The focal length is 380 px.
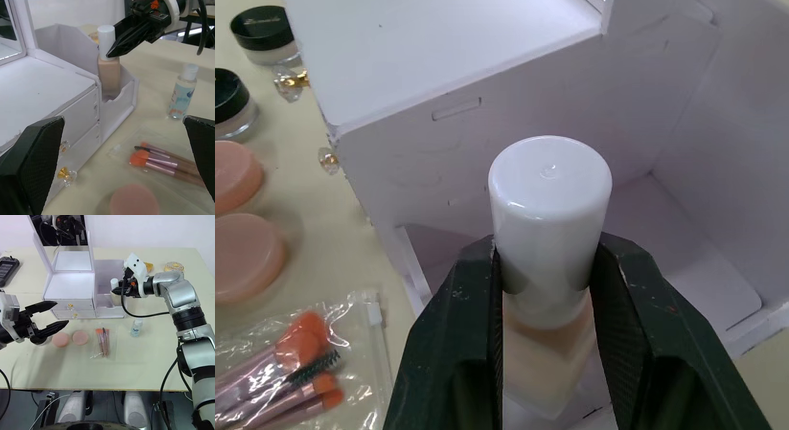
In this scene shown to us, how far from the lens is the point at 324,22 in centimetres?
15.7

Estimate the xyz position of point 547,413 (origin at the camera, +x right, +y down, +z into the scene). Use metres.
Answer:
(0.015, 0.065, 0.123)

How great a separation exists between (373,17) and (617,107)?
0.113m

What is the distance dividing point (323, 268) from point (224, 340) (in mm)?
60

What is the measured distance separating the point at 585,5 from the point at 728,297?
17.0 cm

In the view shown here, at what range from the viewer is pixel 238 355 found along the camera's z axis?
0.200 metres

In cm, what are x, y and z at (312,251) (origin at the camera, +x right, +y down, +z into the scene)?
(-11.7, 2.2, 23.5)

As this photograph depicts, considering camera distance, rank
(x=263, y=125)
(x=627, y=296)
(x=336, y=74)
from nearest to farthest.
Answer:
(x=627, y=296)
(x=336, y=74)
(x=263, y=125)

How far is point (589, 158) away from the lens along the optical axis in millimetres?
82

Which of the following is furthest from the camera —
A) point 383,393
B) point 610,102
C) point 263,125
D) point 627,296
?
point 263,125

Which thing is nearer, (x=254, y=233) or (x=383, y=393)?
(x=383, y=393)

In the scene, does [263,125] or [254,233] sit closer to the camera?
[254,233]

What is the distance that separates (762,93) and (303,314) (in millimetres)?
249

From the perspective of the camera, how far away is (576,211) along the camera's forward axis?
7.2 cm

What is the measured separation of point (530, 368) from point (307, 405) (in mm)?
140

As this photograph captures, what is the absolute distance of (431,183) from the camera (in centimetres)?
15.0

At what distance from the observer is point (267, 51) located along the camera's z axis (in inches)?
12.68

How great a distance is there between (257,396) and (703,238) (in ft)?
0.837

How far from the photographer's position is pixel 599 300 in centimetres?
8.6

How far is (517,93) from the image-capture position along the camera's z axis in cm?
13.7

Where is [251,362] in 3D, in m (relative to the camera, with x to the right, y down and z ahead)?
(-0.129, 0.076, 0.196)

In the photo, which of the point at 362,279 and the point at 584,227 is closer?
the point at 584,227

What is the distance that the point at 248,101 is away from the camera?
0.293 meters
